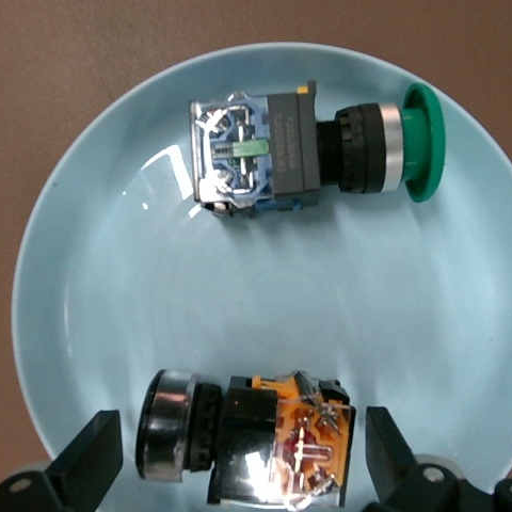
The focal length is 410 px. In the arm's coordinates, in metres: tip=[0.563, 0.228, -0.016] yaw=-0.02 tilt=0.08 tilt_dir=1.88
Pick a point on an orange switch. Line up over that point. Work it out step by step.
Orange switch: at (248, 437)
Going straight down, the gripper lands at: (246, 416)
Offset right in the image ≈ 0.004 m
Offset up in the image ≈ 0.007 m (measured in the arm's xy plane; from this camera angle, the point appears below the landing spot)
Image right, in the arm's axes = (cos(yaw), sin(yaw)) = (cos(-0.02), sin(-0.02)) = (1.000, -0.020)
Image up, in the arm's axes = (-sin(yaw), cos(yaw)) = (0.020, 1.000)
Move = offset right * image right + offset up * image up = 0.004 * (1.000, -0.020) + 0.007 * (0.020, 1.000) = (0.004, 0.007) m
Target = tip + move = (0.563, 0.228) + (0.004, 0.007) = (0.567, 0.235) m
Distance to move = sqrt(0.004^2 + 0.007^2) = 0.008 m
Already lined up (within 0.02 m)? 0.008 < 0.02, so yes
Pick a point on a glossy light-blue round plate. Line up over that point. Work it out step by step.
Glossy light-blue round plate: at (460, 320)
Going straight down, the gripper lands at: (246, 416)
Offset right in the image ≈ 0.082 m
Offset up in the image ≈ 0.038 m
Image right, in the arm's axes = (cos(yaw), sin(yaw)) = (cos(-0.02), sin(-0.02)) = (1.000, -0.020)
Image up, in the arm's axes = (-sin(yaw), cos(yaw)) = (0.020, 1.000)
Move = offset right * image right + offset up * image up = 0.082 * (1.000, -0.020) + 0.038 * (0.020, 1.000) = (0.083, 0.036) m
Target = tip + move = (0.563, 0.228) + (0.083, 0.036) = (0.646, 0.264) m
Distance to move = sqrt(0.083^2 + 0.036^2) = 0.090 m
Already lined up (within 0.02 m)? 0.090 >= 0.02, so no
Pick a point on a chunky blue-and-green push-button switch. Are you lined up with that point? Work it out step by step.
Chunky blue-and-green push-button switch: at (300, 149)
Going straight down, the gripper lands at: (246, 416)
Offset right in the image ≈ 0.022 m
Offset up in the image ≈ 0.096 m
Image right, in the arm's axes = (cos(yaw), sin(yaw)) = (cos(-0.02), sin(-0.02)) = (1.000, -0.020)
Image up, in the arm's axes = (-sin(yaw), cos(yaw)) = (0.020, 1.000)
Move = offset right * image right + offset up * image up = 0.022 * (1.000, -0.020) + 0.096 * (0.020, 1.000) = (0.024, 0.096) m
Target = tip + move = (0.563, 0.228) + (0.024, 0.096) = (0.587, 0.324) m
Distance to move = sqrt(0.024^2 + 0.096^2) = 0.099 m
Lined up (within 0.02 m)? 0.099 >= 0.02, so no
